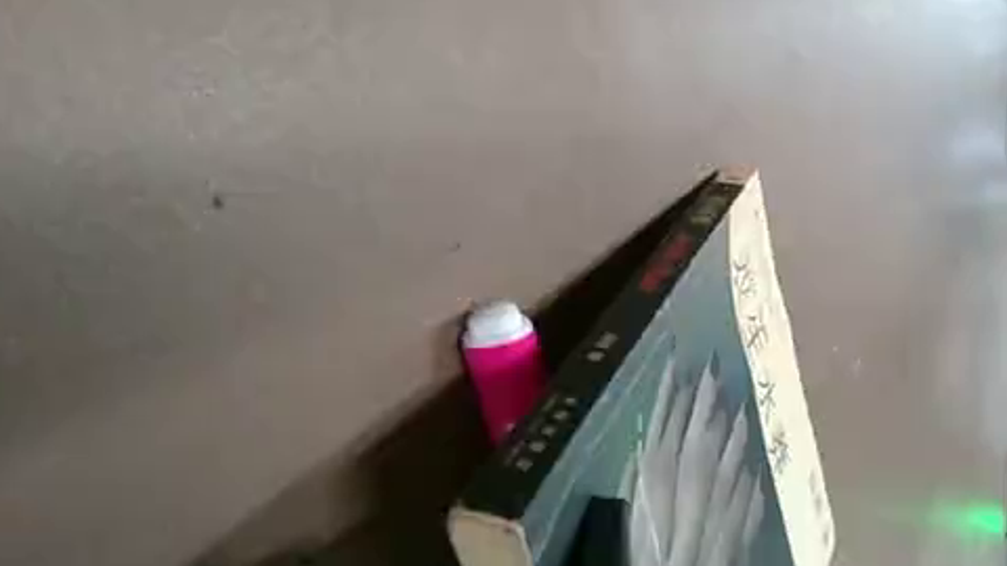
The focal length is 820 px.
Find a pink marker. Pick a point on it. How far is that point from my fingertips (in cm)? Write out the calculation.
Where the fingertips would meet: at (552, 539), depth ≈ 15.6 cm
Pink marker: at (500, 346), depth ≈ 17.7 cm
Ahead = object depth - fingertip depth = 17.7 - 15.6 = 2.1 cm
Right of the fingertips ≈ -1.2 cm
Down from the fingertips ≈ -3.5 cm
Distance = √(ahead² + right² + down²) = √(2.1² + (-1.2)² + (-3.5)²) = 4.3 cm
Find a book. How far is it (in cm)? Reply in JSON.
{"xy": [678, 416], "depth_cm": 20.6}
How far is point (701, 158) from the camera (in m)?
0.29
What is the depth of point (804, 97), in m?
0.39
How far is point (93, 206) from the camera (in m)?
0.12
